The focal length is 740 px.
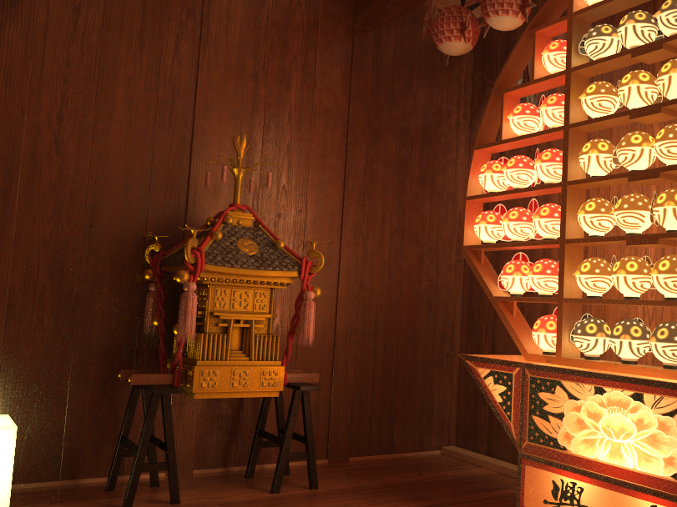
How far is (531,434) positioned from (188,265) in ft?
4.66

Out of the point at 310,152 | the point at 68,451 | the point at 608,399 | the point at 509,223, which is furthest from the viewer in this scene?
the point at 310,152

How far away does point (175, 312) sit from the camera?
11.2 feet

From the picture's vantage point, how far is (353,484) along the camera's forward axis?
131 inches

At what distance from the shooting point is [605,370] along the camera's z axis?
248 centimetres

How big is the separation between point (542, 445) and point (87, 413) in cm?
189

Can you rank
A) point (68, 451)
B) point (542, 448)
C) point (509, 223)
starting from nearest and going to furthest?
1. point (542, 448)
2. point (509, 223)
3. point (68, 451)

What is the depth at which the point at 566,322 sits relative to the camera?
2.68m

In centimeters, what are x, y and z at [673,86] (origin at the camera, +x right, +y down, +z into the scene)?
(110, -55, 232)

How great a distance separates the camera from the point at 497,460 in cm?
375

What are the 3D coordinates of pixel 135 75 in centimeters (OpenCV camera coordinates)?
(-89, -79, 337)

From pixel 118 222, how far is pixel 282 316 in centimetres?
88

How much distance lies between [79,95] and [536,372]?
2214 millimetres

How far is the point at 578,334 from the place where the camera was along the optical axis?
2.58 meters

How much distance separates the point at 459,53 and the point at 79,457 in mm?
2327

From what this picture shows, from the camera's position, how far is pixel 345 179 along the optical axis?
3.85 m

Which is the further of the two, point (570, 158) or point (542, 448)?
point (570, 158)

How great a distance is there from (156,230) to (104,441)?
93 centimetres

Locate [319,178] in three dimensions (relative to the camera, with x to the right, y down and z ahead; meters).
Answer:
(-0.10, -0.39, 3.79)

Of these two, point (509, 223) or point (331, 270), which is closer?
point (509, 223)

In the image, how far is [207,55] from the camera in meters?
3.52

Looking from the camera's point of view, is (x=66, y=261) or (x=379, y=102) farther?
(x=379, y=102)

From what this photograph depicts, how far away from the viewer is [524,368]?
2.65 m
